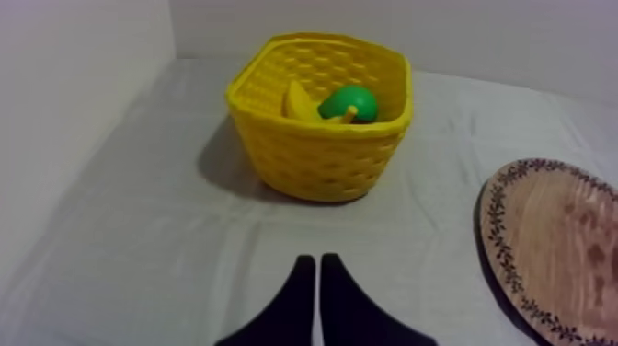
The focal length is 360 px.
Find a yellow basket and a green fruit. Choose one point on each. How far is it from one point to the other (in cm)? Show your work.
Yellow basket: pixel (318, 160), depth ~ 32.7 cm
Green fruit: pixel (352, 95), depth ~ 44.3 cm
Gap across the image ~ 10.0 cm
Depth gap = 44.3 - 32.7 = 11.6 cm
Distance = sqrt(gap across the image**2 + depth gap**2) = sqrt(10.0**2 + 11.6**2) = 15.3 cm
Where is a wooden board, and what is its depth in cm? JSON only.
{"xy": [548, 220], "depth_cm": 34.9}
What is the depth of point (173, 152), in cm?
45.5
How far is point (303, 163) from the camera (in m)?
0.333
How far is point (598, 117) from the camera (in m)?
0.525
